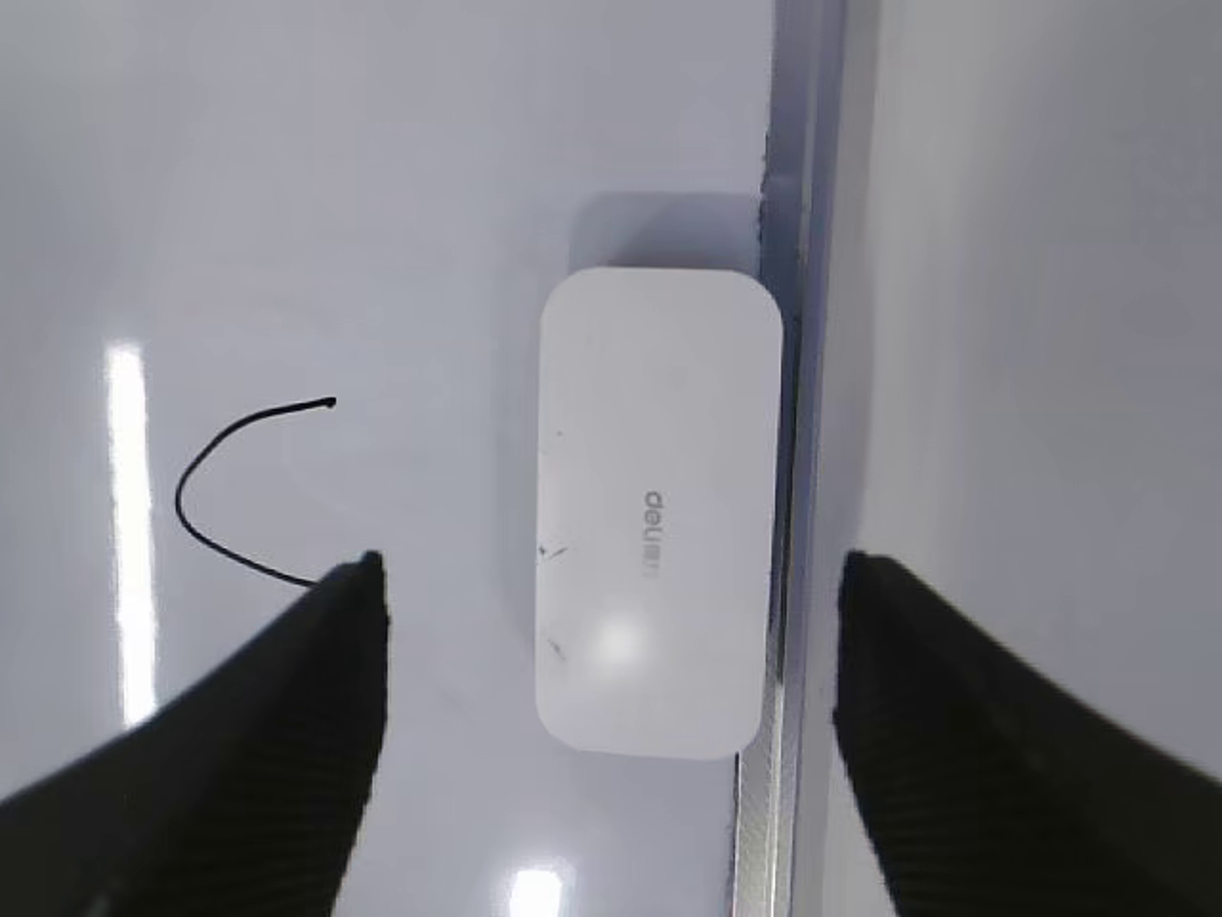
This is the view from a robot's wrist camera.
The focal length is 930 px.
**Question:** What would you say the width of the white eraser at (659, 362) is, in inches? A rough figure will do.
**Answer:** Probably around 2 in.

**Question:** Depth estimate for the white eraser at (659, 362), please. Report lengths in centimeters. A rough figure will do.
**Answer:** Depth: 23 cm.

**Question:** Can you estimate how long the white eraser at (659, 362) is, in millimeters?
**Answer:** Somewhere around 129 mm.

